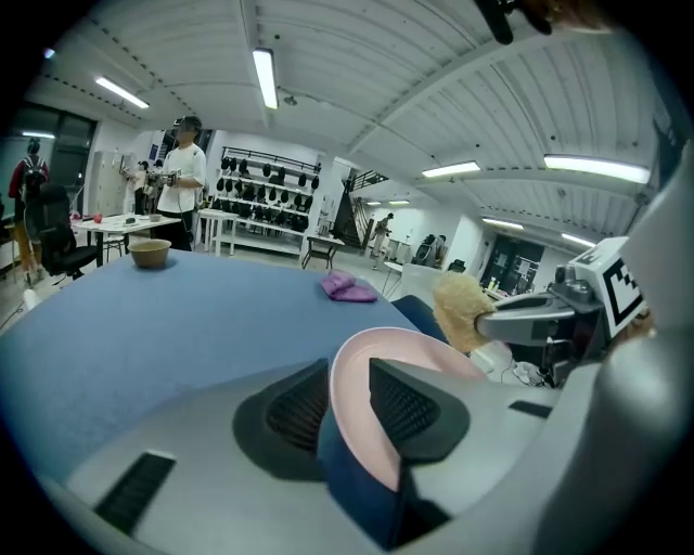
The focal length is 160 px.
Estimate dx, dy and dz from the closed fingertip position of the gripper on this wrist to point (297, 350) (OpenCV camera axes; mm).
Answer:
(-74, 51, 103)

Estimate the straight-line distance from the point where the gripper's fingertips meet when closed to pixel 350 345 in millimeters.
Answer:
106

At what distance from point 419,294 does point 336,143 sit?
11.762ft

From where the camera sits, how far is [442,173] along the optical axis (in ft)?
7.186

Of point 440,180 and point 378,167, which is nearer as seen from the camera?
point 440,180

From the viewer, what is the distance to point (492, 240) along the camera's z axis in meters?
3.740

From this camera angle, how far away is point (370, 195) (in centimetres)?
462.5

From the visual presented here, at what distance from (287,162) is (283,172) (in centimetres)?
89.5

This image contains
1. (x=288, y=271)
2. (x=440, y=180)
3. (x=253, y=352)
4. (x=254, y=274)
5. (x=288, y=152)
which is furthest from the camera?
(x=288, y=152)

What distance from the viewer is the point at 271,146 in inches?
117.58

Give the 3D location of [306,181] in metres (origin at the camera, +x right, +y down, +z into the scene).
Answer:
(-0.723, -1.784, 2.787)

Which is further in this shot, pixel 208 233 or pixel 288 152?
pixel 288 152

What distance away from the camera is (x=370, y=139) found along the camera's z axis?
2.433 metres

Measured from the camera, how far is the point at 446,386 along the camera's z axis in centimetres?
5.2

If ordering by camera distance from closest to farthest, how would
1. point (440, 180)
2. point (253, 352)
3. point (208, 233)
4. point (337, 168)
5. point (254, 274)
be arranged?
1. point (253, 352)
2. point (254, 274)
3. point (208, 233)
4. point (440, 180)
5. point (337, 168)

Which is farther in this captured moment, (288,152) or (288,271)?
(288,152)

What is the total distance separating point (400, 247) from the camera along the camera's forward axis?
443.0 centimetres

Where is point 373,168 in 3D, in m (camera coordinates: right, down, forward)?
(0.629, -2.369, 3.190)

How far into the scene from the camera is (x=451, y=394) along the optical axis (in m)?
0.045

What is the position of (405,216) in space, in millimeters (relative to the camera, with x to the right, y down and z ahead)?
(1712, -1717, 4363)

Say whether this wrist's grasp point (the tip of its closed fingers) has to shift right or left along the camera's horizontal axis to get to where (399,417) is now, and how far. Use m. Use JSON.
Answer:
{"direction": "right", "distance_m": 0.019}

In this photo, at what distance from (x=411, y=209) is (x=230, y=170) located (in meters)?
4.367

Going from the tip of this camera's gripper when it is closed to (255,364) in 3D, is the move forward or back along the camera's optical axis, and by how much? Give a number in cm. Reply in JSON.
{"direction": "forward", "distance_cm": 5.7}

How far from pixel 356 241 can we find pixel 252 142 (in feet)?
12.706

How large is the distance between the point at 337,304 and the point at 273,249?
302.4cm

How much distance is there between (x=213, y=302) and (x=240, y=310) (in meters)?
0.054

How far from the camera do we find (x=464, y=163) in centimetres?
168.0
